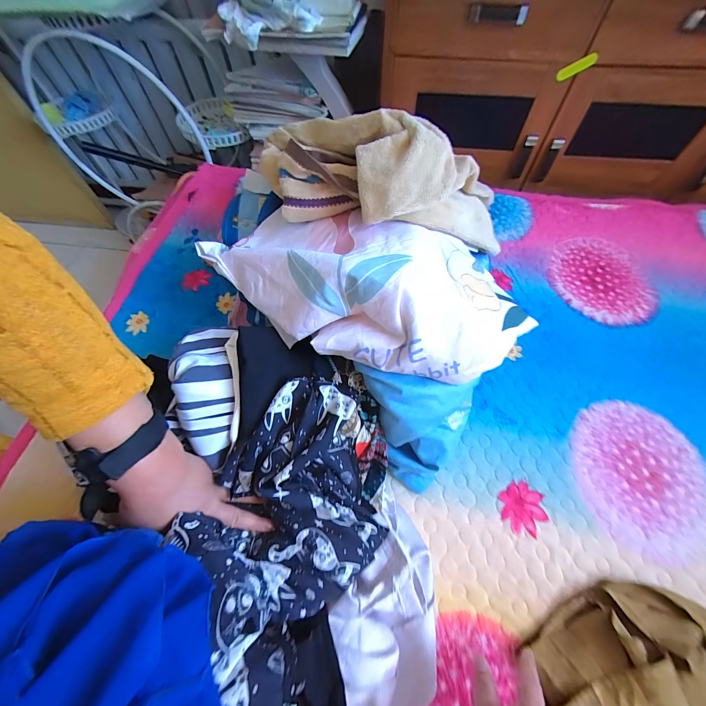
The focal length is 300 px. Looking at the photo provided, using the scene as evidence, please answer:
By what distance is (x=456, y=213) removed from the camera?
41.8 centimetres

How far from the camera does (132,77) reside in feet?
3.513

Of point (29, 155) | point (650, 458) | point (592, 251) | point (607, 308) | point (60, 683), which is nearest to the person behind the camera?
point (60, 683)

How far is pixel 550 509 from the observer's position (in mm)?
450

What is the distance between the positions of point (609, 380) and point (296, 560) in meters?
0.588

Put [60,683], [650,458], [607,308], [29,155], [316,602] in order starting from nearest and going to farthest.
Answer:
[60,683], [316,602], [650,458], [607,308], [29,155]

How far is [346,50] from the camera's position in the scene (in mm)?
573

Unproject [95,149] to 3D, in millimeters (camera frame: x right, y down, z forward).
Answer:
(-811, -640, 953)

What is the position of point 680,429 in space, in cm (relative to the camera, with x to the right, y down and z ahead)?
(53.6, 12.5, 49.5)

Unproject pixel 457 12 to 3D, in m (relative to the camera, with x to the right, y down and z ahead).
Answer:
(0.189, -0.618, 0.548)

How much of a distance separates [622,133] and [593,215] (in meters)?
0.163

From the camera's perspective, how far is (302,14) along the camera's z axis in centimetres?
56.0

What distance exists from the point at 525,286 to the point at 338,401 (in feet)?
1.679

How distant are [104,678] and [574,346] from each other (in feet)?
2.390

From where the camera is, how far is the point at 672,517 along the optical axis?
1.442 feet

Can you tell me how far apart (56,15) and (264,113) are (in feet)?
1.547

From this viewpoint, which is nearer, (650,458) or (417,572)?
(417,572)

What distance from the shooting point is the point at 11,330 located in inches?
8.01

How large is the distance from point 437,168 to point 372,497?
0.431 m

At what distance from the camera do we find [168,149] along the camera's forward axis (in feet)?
4.301

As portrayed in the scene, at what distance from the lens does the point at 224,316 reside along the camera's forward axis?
0.625m

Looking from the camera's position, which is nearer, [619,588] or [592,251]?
[619,588]
